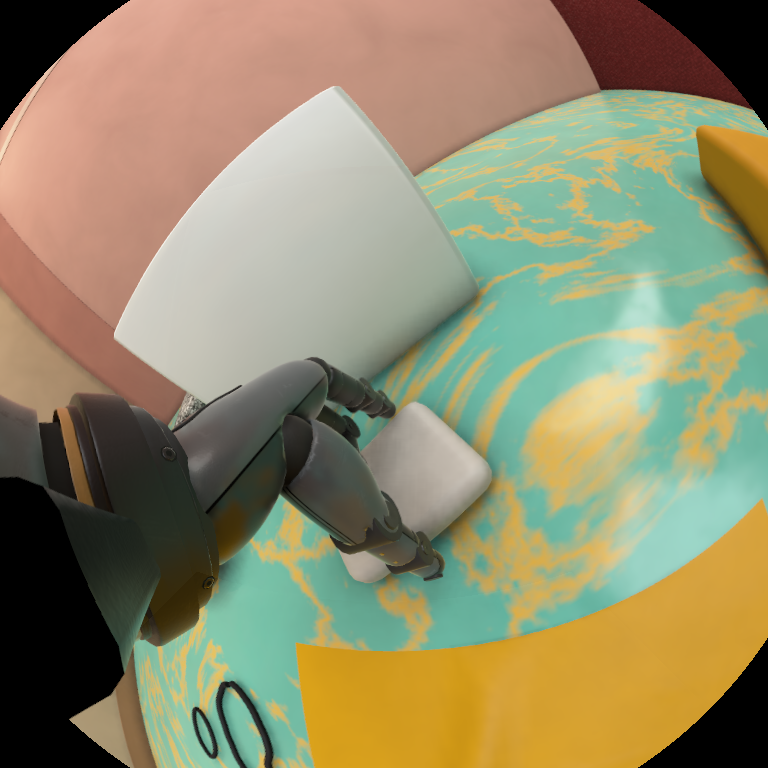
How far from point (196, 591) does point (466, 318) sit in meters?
0.276

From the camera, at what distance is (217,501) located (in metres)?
0.051

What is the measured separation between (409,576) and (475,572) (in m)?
0.047

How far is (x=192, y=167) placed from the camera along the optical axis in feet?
1.796

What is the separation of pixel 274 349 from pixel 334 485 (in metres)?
0.186

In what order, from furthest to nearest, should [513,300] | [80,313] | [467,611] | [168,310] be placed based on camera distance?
[80,313] > [513,300] > [168,310] > [467,611]

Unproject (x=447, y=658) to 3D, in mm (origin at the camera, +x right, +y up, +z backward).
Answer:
(39, -168, -107)

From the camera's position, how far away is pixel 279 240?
0.182m

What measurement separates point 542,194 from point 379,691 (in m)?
0.588

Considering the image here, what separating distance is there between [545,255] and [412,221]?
0.153 m

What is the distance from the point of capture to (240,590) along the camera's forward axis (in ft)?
0.763

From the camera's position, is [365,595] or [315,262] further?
[315,262]

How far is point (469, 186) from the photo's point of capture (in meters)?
0.463

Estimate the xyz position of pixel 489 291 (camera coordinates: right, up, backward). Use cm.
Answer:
(10.9, 9.5, -26.1)

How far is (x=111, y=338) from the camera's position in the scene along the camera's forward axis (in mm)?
750

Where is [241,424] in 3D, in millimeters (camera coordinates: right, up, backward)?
(-38, -11, -67)

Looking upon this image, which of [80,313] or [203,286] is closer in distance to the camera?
[203,286]

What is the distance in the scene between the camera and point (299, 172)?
6.07 inches

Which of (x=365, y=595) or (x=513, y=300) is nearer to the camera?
(x=365, y=595)

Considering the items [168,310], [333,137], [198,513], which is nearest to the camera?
[198,513]

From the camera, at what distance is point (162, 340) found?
193 mm

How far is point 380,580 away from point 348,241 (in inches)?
10.17

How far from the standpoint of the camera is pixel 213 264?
0.574 ft
